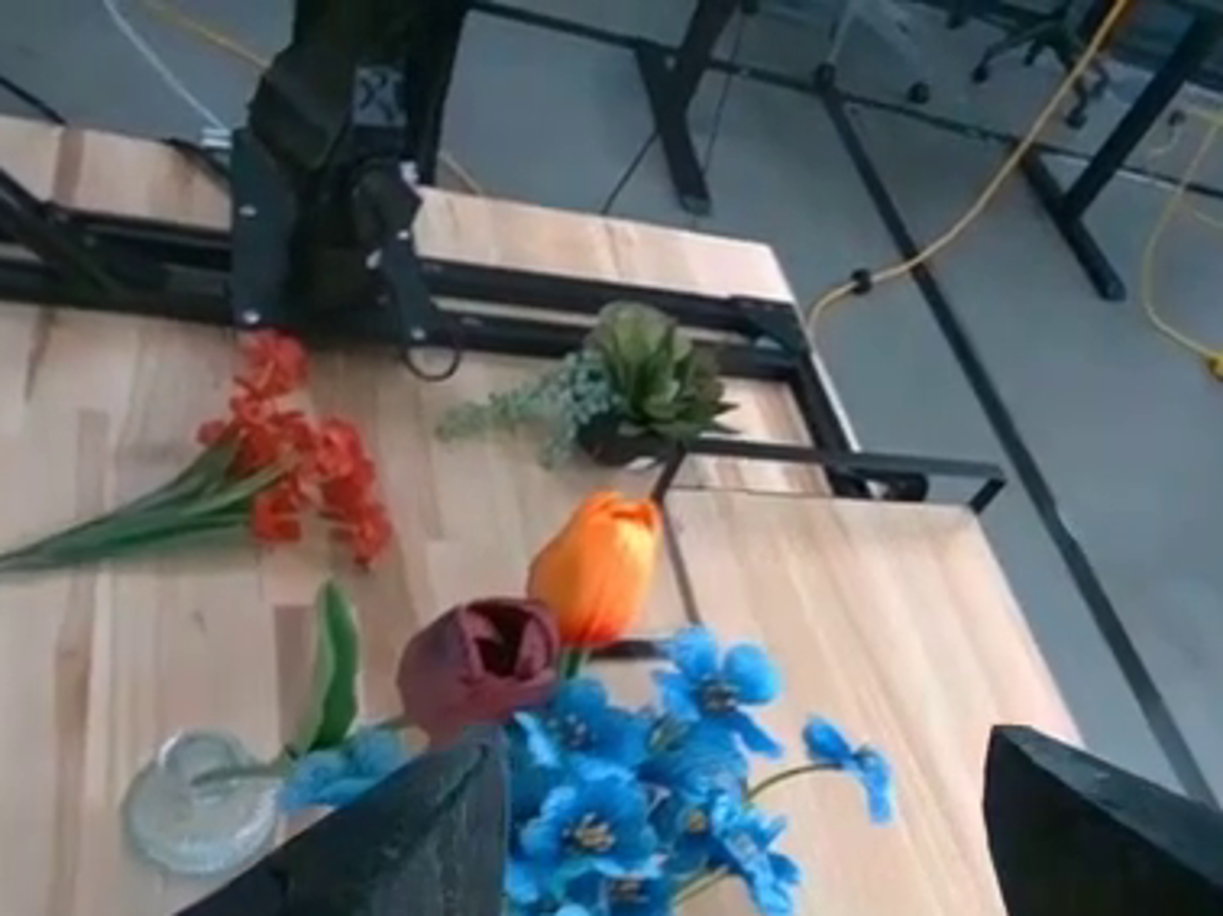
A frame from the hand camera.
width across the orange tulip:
1.3 inches
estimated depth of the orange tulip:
11.0 inches
